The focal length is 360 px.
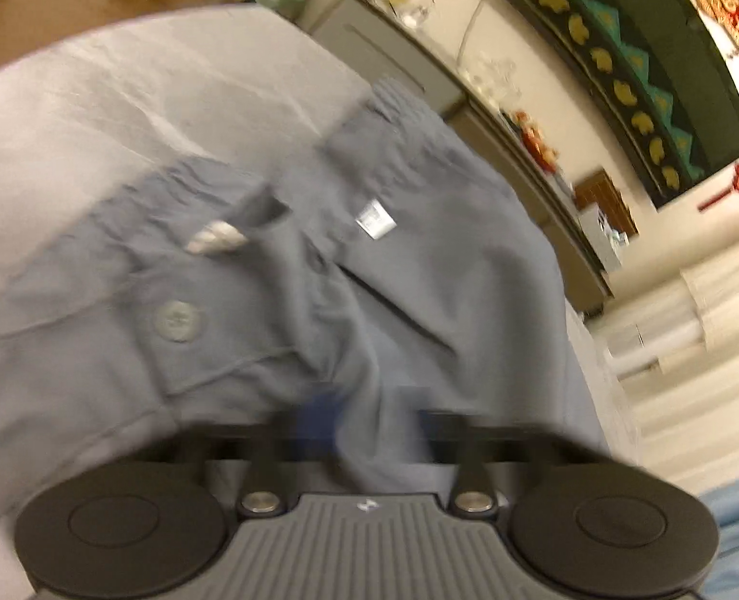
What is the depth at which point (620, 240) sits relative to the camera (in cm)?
134.6

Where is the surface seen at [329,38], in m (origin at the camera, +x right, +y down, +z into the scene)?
(-0.148, -0.998, 1.100)

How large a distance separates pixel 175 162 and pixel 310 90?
199 mm

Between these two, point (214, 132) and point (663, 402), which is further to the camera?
point (663, 402)

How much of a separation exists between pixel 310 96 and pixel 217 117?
126 millimetres

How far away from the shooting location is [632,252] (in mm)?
1631

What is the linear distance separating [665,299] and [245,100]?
6.823 ft

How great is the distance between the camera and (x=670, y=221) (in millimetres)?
1420

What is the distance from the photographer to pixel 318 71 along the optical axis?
353mm

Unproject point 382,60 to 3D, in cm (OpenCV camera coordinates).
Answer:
(4.9, -89.1, 112.1)

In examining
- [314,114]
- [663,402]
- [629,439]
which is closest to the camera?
[314,114]

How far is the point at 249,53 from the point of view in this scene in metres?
0.284

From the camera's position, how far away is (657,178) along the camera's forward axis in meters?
1.243

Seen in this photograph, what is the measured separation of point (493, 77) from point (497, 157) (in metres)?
0.343

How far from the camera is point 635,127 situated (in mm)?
1143

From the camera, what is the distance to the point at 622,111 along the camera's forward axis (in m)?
1.124

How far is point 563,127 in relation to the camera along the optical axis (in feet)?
4.457

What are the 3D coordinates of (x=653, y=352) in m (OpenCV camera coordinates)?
(1.561, 0.268, 1.510)

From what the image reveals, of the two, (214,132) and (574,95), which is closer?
(214,132)

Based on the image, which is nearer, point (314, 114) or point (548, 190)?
point (314, 114)

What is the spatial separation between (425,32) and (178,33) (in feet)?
4.693

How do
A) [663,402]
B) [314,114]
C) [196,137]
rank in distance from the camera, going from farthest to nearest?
[663,402], [314,114], [196,137]

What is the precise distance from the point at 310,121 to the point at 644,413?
2212 millimetres
